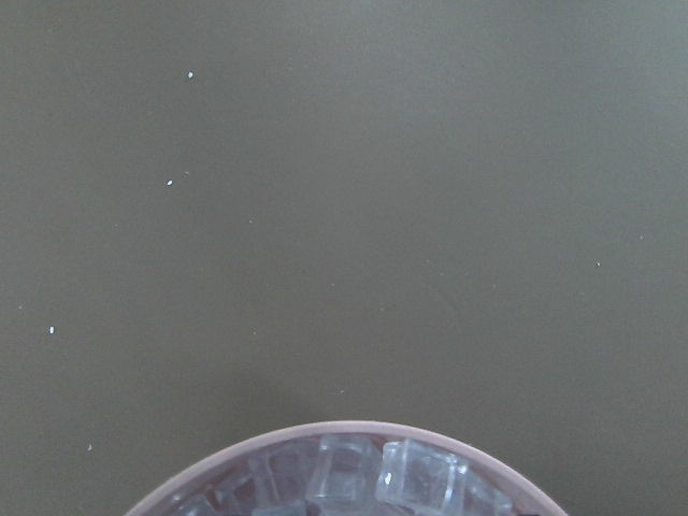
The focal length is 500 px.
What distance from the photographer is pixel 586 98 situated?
0.996 ft

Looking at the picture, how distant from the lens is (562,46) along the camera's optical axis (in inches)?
12.19

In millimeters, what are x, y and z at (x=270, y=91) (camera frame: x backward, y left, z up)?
(-284, 42, 96)

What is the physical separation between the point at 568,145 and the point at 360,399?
0.191m

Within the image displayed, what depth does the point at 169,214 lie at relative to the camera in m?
0.264

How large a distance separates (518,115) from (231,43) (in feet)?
0.567

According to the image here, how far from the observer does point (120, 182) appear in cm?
26.4

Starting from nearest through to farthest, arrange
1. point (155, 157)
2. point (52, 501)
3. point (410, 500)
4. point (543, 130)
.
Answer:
point (410, 500), point (52, 501), point (155, 157), point (543, 130)

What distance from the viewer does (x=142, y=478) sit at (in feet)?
0.776

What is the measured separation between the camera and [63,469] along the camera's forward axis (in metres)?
0.234

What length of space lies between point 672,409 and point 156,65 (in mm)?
341

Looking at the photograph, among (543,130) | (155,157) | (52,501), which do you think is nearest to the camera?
(52,501)

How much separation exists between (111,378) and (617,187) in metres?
0.296

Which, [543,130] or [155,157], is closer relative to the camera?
[155,157]

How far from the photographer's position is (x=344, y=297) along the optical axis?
0.866ft

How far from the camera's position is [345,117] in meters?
0.285

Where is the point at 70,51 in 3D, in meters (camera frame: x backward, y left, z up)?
(-0.276, 0.152, 0.117)

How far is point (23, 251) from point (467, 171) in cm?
24.0

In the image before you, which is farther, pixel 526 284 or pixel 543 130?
pixel 543 130

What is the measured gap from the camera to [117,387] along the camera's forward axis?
0.244m

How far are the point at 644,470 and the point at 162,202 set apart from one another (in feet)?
0.952

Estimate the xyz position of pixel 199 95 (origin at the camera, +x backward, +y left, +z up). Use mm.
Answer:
(-279, 81, 93)

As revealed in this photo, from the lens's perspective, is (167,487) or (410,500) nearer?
(410,500)
